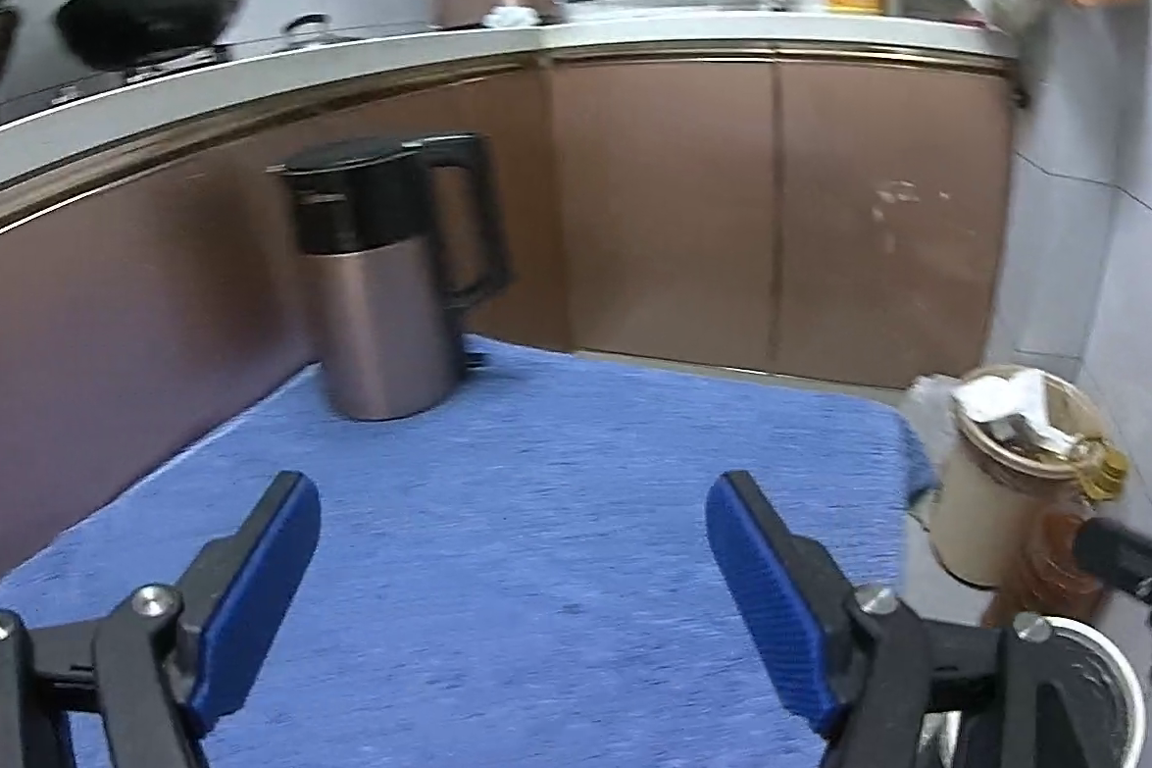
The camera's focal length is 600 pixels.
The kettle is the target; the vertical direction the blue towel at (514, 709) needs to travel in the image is up.
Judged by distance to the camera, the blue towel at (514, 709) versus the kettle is closer.
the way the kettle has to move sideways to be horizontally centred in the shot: right.
